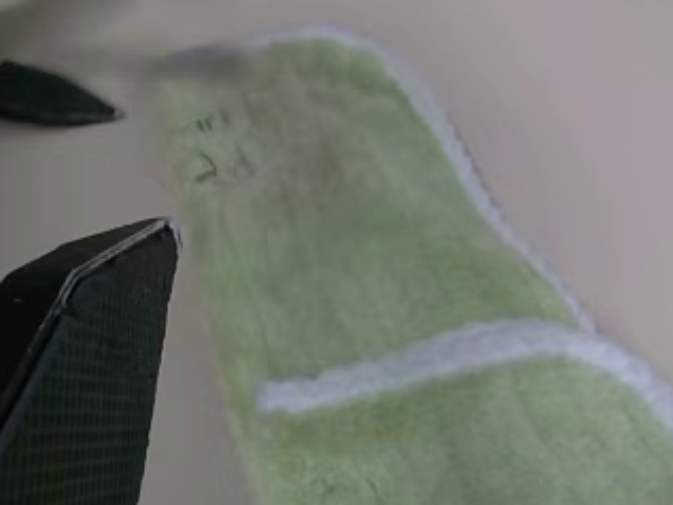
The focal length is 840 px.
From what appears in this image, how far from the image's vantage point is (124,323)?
0.09m

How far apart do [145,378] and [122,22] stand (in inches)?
13.41

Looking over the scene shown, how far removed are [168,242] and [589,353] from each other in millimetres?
191

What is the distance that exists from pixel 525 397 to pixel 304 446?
6.6 centimetres

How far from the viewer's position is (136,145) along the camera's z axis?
1.105 ft

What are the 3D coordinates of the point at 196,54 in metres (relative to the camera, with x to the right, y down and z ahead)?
(-0.063, -0.091, 0.383)

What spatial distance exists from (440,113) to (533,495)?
18.4 centimetres

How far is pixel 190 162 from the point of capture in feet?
1.08

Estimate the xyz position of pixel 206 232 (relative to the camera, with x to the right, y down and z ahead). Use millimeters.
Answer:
(-45, -8, 303)

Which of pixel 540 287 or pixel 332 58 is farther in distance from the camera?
pixel 332 58

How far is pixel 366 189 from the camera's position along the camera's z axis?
32.2 centimetres

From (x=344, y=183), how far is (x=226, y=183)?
0.148ft

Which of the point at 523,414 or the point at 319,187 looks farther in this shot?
the point at 319,187

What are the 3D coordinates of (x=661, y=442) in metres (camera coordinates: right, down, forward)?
(0.094, 0.055, 0.241)

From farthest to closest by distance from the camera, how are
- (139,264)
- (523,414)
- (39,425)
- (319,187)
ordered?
1. (319,187)
2. (523,414)
3. (139,264)
4. (39,425)

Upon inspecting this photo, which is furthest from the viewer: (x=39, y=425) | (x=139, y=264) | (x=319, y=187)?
(x=319, y=187)

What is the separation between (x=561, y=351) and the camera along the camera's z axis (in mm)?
264

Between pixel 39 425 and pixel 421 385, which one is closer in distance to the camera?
pixel 39 425

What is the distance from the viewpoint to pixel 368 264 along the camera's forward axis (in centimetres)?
29.2

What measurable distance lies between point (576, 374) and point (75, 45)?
0.870 feet

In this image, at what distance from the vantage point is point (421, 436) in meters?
0.24

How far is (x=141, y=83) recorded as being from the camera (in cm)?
36.5

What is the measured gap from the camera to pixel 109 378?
3.19 inches
